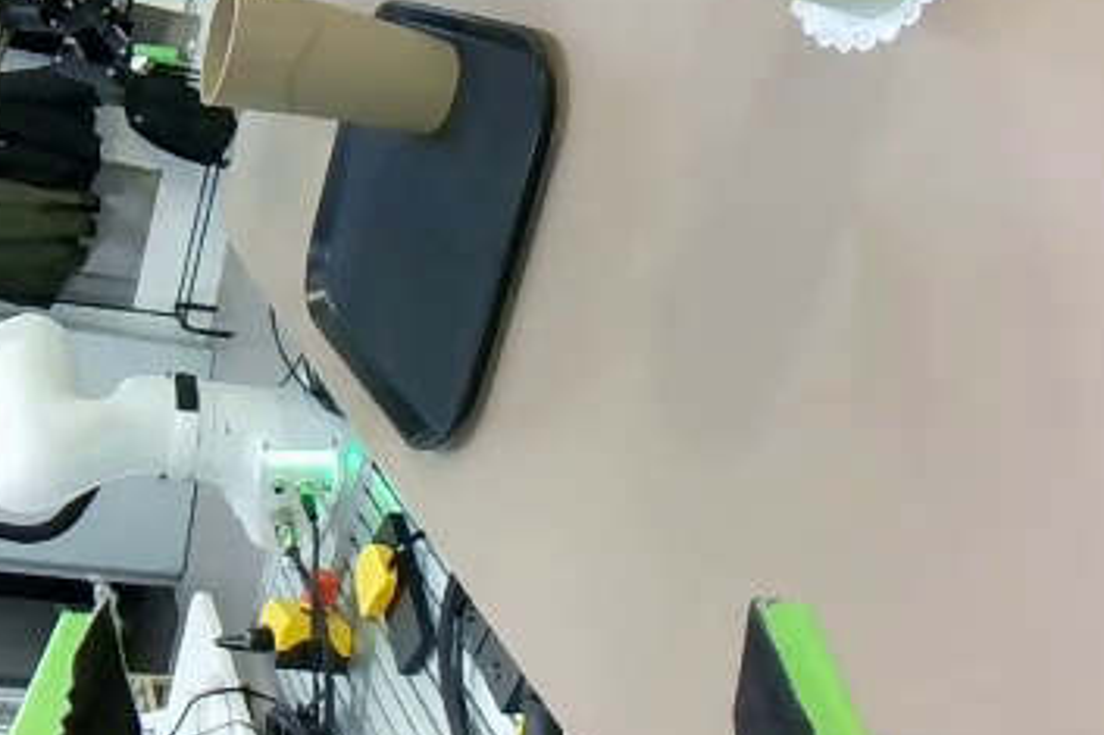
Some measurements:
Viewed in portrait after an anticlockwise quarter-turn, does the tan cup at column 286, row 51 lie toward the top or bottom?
Bottom.

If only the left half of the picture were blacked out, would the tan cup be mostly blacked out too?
Yes.

